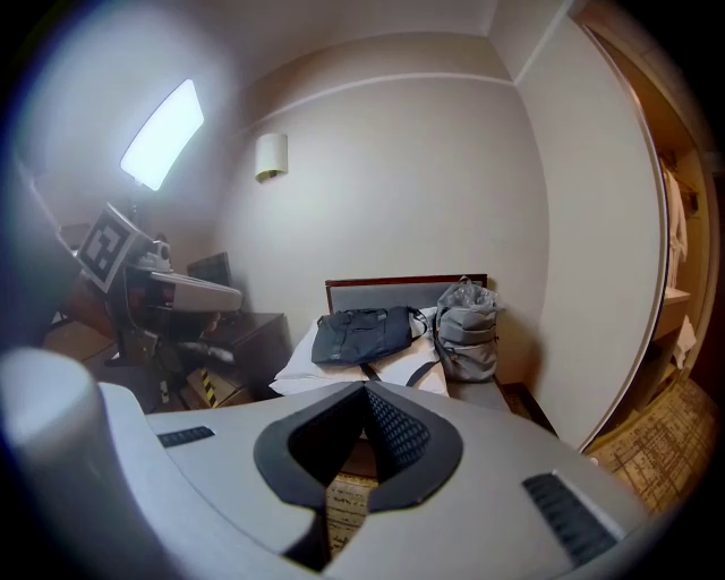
Operator: I need to know which of the surface at (428, 378) and the surface at (363, 196) is farther from the camera. Reply in plain English.
Robot: Of the surface at (428, 378) and the surface at (363, 196), the one sitting further away is the surface at (363, 196).
Operator: I need to know if the surface at (307, 299) is closer than 60 cm to the camera. (yes/no)
Robot: no
Operator: Estimate the distance that separates the surface at (363, 196) and the surface at (341, 282). No need to be exact. Reply in plain English.
Robot: Straight-line distance, the surface at (363, 196) to the surface at (341, 282): 49 cm.
Operator: The surface at (518, 327) is how far from the surface at (428, 378)? No need to be exact. Reply in plain English.
Robot: Measured point to point, the surface at (428, 378) and the surface at (518, 327) are 77 cm apart.
Operator: Tell me the distance from the viewpoint to the surface at (518, 327). No need to be exact. Reply in plain English.
Robot: In this image, the depth of the surface at (518, 327) is roughly 82 cm.
Operator: Is the surface at (355, 255) less than 200 cm away from where the picture was taken? (yes/no)
Robot: yes
